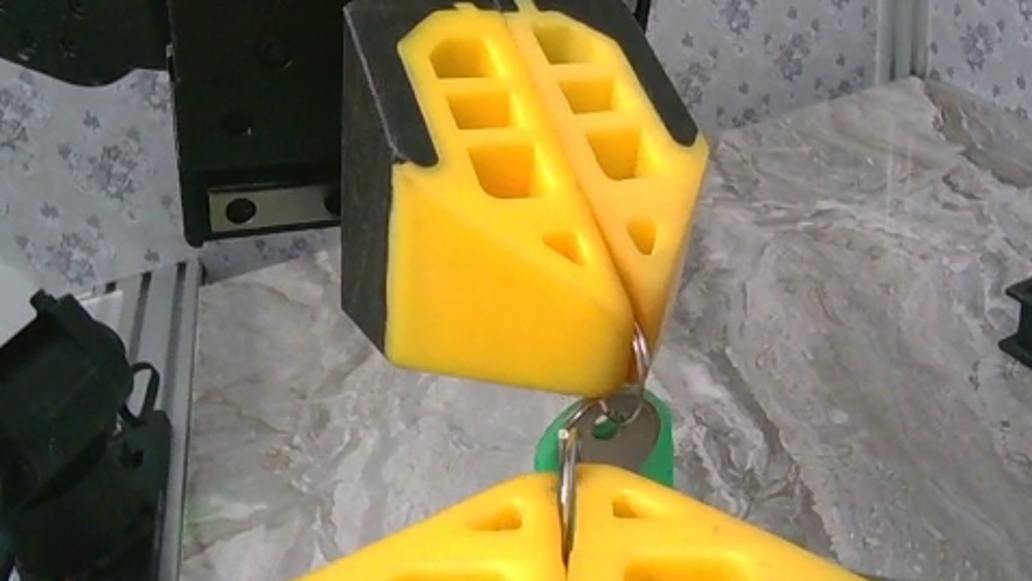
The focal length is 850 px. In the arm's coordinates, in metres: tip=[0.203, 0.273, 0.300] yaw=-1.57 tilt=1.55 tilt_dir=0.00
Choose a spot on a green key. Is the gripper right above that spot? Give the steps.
Green key: at (644, 437)
Spot straight below the gripper: below the image
Offset right in the image ≈ 0.010 m
Offset up in the image ≈ 0.024 m
Image right, in the arm's axes = (cos(yaw), sin(yaw)) = (cos(-1.57), sin(-1.57)) = (0.001, -1.000)
Image up, in the arm's axes = (-sin(yaw), cos(yaw)) = (1.000, 0.001)
Move = offset right * image right + offset up * image up = 0.010 * (0.001, -1.000) + 0.024 * (1.000, 0.001) = (0.024, -0.010) m
Target = tip + move = (0.203, 0.273) + (0.024, -0.010) = (0.227, 0.263) m
Length of the move = sqrt(0.024^2 + (-0.010)^2) = 0.026 m
Lined up (within 0.02 m)? 0.026 >= 0.02, so no
